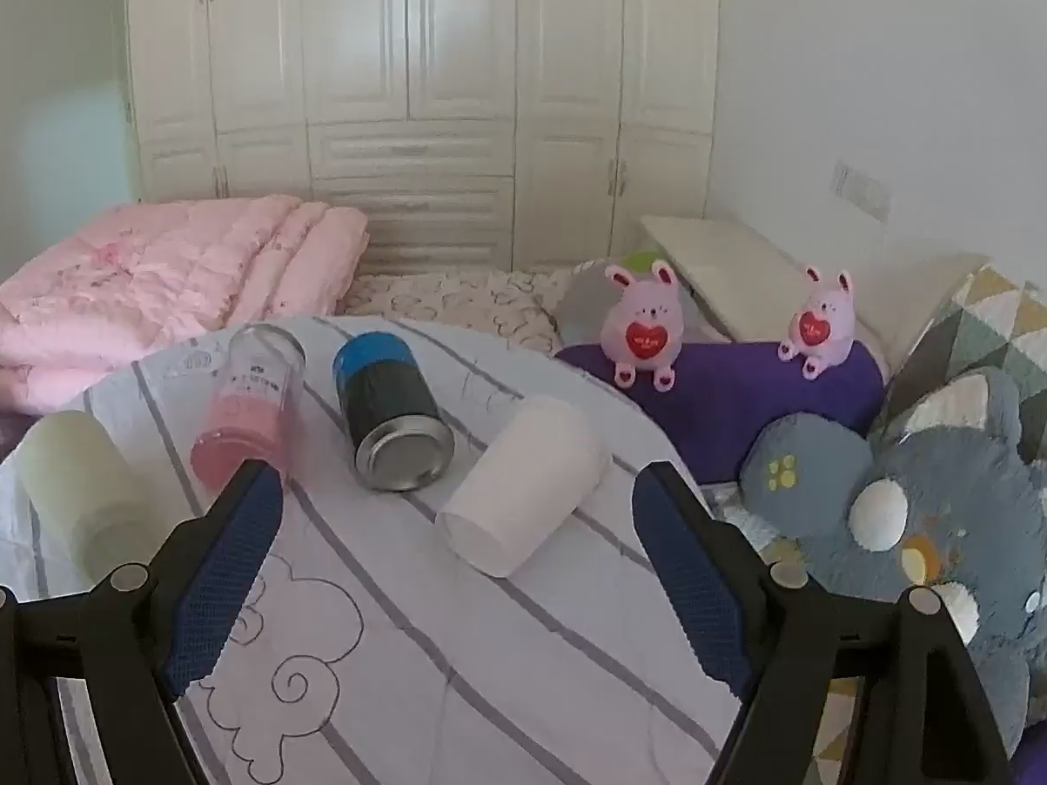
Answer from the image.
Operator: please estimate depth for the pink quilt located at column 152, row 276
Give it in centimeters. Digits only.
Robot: 106.5
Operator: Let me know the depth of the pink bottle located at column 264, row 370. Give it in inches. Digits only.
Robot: 13.9
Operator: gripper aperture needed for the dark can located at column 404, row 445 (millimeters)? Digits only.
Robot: 58
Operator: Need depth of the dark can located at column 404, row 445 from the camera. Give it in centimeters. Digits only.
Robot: 31.8
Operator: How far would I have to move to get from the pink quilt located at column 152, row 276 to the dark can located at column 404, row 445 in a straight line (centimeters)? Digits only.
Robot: 100.4
